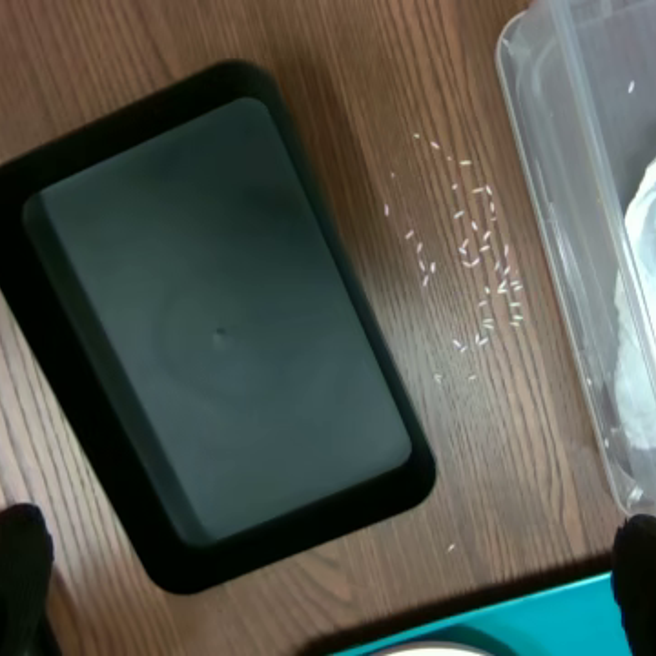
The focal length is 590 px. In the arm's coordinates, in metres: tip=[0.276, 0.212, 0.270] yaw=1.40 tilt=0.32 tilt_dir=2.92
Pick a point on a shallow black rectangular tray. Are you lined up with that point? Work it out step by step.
Shallow black rectangular tray: at (194, 558)
Going straight down, the gripper lands at: (326, 323)
Gap right in the image ~ -0.087 m
Gap up in the image ~ -0.156 m
Image right, in the arm's axes = (cos(yaw), sin(yaw)) = (cos(1.40), sin(1.40)) = (0.170, 0.985)
Image up, in the arm's axes = (-sin(yaw), cos(yaw)) = (-0.985, 0.170)
Move = gap right * image right + gap up * image up = -0.087 * (0.170, 0.985) + (-0.156) * (-0.985, 0.170) = (0.139, -0.112) m
New position = tip + move = (0.276, 0.212) + (0.139, -0.112) = (0.415, 0.100) m
Distance to move = sqrt(0.139**2 + (-0.112)**2) = 0.179 m
Lined up (within 0.02 m)? 0.179 >= 0.02, so no
